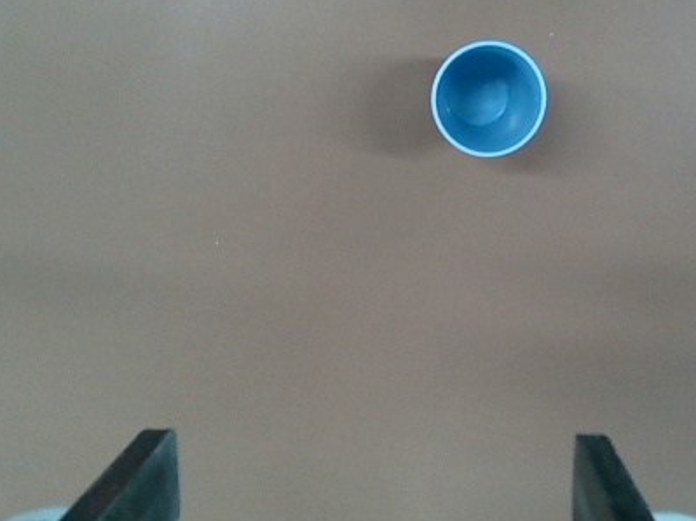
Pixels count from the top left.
(1) to reach the sky-blue cup at 489,87 the gripper should move how much each direction in its frame
Solution: Right by 2.6 inches, then up by 4.3 inches, then forward by 16.1 inches.
